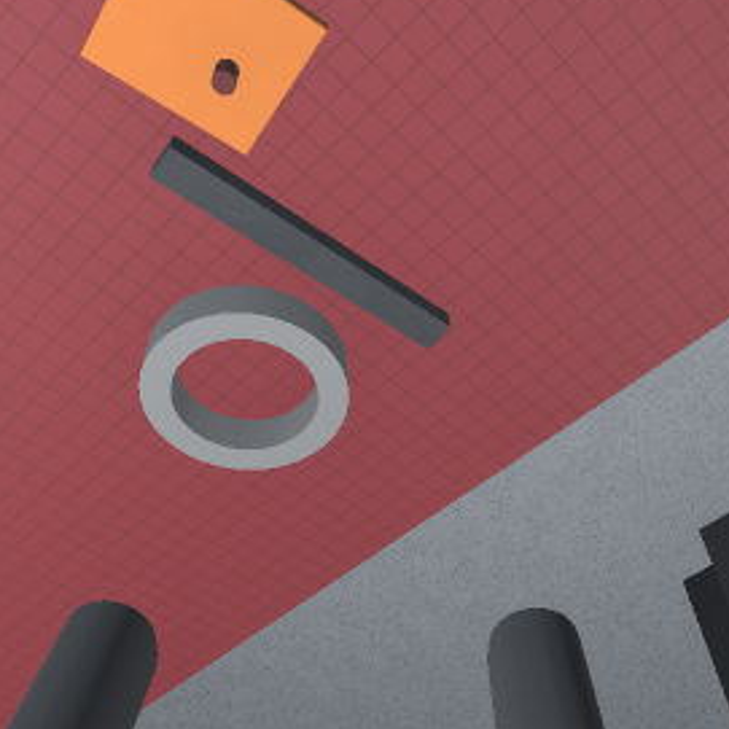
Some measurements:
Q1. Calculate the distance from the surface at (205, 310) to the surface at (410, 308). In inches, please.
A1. Around 3.9 in.

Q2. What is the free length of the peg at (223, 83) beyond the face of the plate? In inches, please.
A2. Around 0.5 in.

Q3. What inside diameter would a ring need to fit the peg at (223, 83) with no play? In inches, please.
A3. Around 0.4 in.

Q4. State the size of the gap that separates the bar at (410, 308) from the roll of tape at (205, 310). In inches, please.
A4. Around 0.8 in.

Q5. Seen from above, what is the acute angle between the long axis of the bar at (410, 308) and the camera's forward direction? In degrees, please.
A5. Around 51 degrees.

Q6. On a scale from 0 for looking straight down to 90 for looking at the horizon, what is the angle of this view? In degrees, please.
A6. Around 39 degrees.

